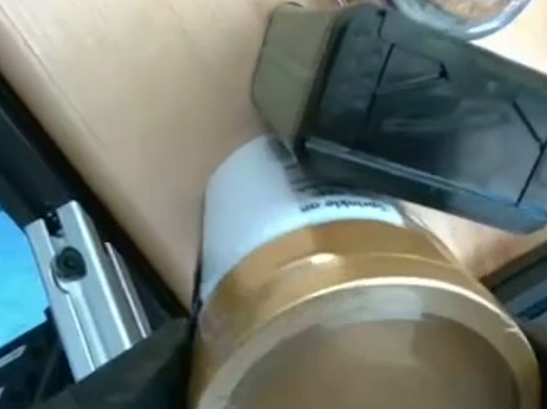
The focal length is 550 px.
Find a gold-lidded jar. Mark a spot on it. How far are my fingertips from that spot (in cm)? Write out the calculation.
Where the fingertips would meet: at (363, 343), depth ≈ 10.9 cm
Gold-lidded jar: at (366, 389), depth ≈ 8.3 cm
Ahead = object depth - fingertip depth = 8.3 - 10.9 = -2.6 cm
Right of the fingertips ≈ -0.2 cm
Down from the fingertips ≈ 0.3 cm
Total distance = √(ahead² + right² + down²) = √((-2.6)² + (-0.2)² + 0.3²) = 2.6 cm
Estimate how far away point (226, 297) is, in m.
0.090
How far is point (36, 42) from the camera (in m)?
0.151
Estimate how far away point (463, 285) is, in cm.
8.1
